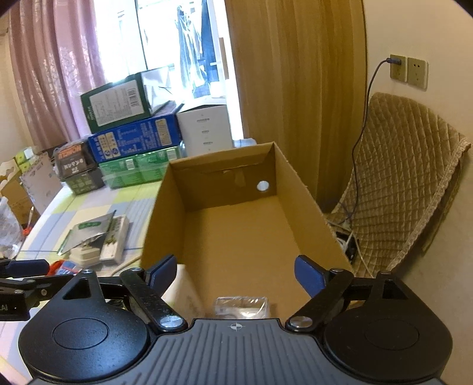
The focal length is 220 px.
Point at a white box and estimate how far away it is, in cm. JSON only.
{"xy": [204, 123], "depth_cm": 54.5}
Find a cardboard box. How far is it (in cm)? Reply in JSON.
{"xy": [156, 133], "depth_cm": 53.7}
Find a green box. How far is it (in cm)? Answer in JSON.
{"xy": [130, 99], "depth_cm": 47.2}
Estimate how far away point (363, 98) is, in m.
0.69
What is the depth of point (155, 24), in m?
1.35
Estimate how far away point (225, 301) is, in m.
0.29
